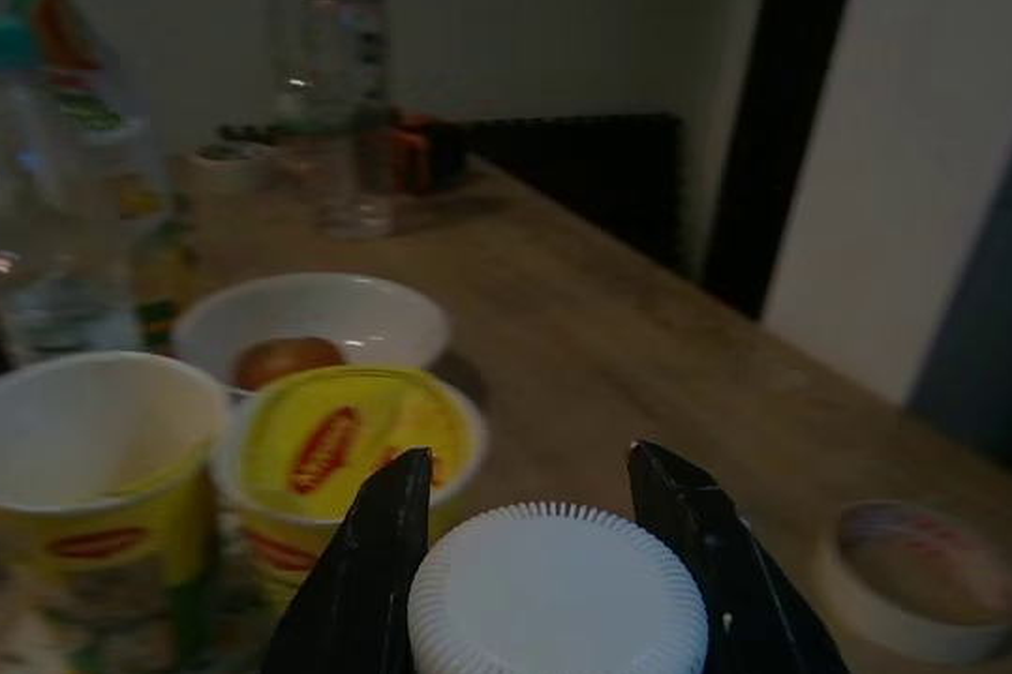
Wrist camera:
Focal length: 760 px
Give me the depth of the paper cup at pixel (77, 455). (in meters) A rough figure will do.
I'd say 0.29 m.
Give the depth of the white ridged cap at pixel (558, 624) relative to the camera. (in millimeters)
68 mm from the camera.
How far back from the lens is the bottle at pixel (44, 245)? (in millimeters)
The depth is 329 mm.
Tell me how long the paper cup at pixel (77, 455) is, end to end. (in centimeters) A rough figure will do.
I'd say 12 cm.
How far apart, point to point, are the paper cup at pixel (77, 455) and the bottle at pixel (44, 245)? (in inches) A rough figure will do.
4 in
